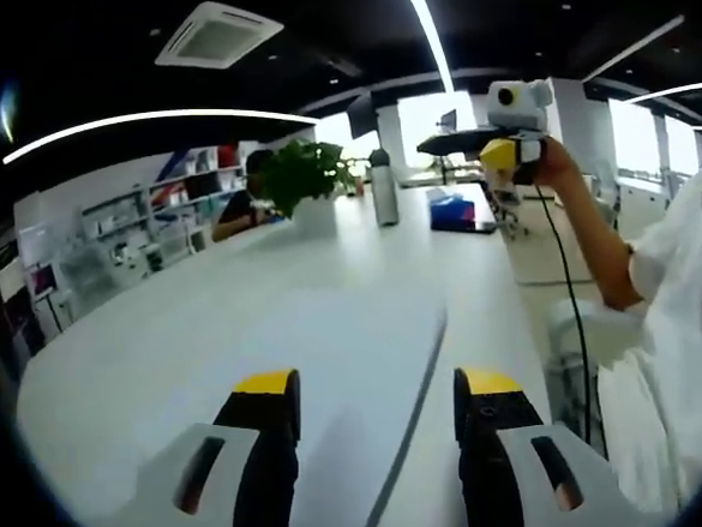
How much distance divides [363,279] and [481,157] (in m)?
0.275

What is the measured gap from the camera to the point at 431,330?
10.01 inches

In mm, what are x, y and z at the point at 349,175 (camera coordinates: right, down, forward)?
(-7, -285, 795)

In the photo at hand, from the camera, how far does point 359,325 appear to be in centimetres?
29.1

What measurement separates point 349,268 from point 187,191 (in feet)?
13.264

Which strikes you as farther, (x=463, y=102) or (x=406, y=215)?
(x=463, y=102)

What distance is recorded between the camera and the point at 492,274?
34.4cm

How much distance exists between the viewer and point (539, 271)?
185.5cm

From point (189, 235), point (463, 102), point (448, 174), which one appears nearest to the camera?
point (189, 235)

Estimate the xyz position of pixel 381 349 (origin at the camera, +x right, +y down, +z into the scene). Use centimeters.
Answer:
(2.9, 8.6, 24.2)

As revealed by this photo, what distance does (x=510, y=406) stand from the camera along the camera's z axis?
6.6 cm

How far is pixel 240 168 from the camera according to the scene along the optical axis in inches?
222.61

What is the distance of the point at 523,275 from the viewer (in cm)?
188.6

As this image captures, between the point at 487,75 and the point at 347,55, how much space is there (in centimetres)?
276.9

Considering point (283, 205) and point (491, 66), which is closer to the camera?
point (283, 205)

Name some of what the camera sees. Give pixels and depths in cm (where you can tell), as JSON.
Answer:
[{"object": "tall grey bottle", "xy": [383, 190], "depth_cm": 72.8}, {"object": "potted plant", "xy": [301, 175], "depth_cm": 72.0}, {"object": "big white counter", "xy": [157, 343]}, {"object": "blue box", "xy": [453, 209], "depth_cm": 64.2}]

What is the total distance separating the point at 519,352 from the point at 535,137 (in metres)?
0.242

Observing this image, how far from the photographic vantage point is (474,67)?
11.151 ft
